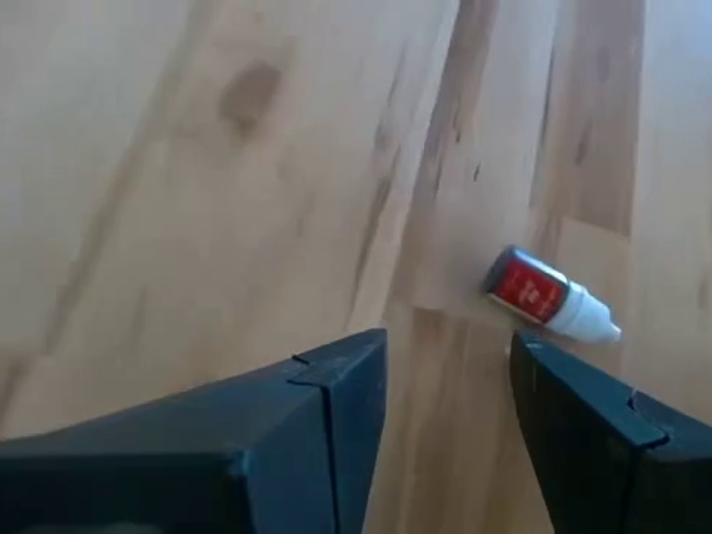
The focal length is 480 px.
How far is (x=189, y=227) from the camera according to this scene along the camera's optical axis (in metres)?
0.16

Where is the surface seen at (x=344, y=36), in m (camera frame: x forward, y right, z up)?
(0.191, -0.004, 0.091)

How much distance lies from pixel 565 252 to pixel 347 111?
0.319 ft

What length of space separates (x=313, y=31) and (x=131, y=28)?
6.4 centimetres

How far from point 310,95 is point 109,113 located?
6.7 cm

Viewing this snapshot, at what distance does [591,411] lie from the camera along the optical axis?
6.5cm

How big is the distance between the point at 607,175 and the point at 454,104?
69 mm

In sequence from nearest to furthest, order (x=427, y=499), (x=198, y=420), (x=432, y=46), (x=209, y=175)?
(x=198, y=420) < (x=427, y=499) < (x=209, y=175) < (x=432, y=46)

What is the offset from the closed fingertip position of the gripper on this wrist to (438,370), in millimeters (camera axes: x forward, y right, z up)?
(48, 4, -15)

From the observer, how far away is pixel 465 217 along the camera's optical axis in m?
0.17

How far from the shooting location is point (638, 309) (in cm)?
17.0

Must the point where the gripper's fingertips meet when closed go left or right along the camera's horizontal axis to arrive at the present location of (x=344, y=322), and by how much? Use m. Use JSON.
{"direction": "left", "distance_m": 0.026}

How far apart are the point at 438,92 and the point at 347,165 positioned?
50mm

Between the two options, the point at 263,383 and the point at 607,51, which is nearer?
the point at 263,383

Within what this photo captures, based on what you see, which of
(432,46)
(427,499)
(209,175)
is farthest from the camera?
(432,46)

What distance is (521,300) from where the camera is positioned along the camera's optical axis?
150 millimetres

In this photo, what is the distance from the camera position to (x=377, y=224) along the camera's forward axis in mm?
168

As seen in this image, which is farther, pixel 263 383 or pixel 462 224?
pixel 462 224

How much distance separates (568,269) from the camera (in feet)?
0.56

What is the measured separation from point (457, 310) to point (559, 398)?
8.6cm

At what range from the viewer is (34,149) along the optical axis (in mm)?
163

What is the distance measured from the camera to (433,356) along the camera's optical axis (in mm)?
156

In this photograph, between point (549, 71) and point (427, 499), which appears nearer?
point (427, 499)

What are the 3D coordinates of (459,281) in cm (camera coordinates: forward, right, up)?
(16.5, 3.6, -0.5)

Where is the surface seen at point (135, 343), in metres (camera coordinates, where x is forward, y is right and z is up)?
(0.148, -0.064, -0.022)

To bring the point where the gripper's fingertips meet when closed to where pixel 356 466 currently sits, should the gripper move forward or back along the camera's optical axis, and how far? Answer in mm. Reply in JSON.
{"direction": "back", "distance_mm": 32}

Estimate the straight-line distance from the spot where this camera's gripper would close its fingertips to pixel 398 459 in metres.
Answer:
0.06
